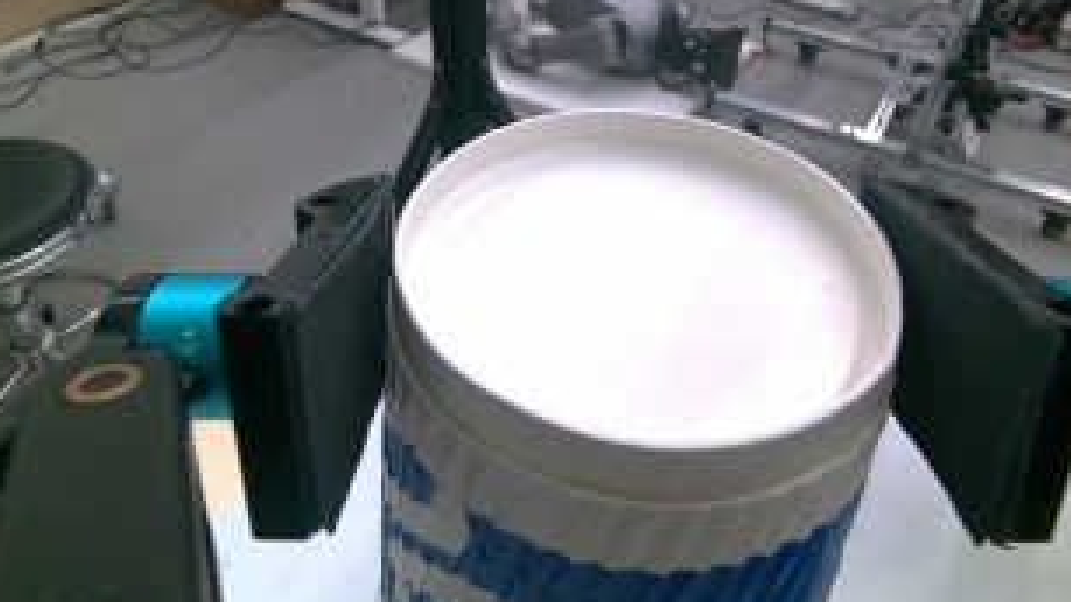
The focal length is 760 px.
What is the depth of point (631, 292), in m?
0.089
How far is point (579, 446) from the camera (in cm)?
6.8
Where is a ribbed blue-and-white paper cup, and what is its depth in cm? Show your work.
Pixel: (645, 316)
Endpoints: (394, 372), (887, 388)
Span in the image = sqrt((887 - 394)^2 + (388 - 372)^2) = 493 px
True span: about 5.2 cm
Distance from the camera = focal length * true span / span in the image = 760 * 5.2 / 493 = 8.0 cm
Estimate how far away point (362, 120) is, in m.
1.979
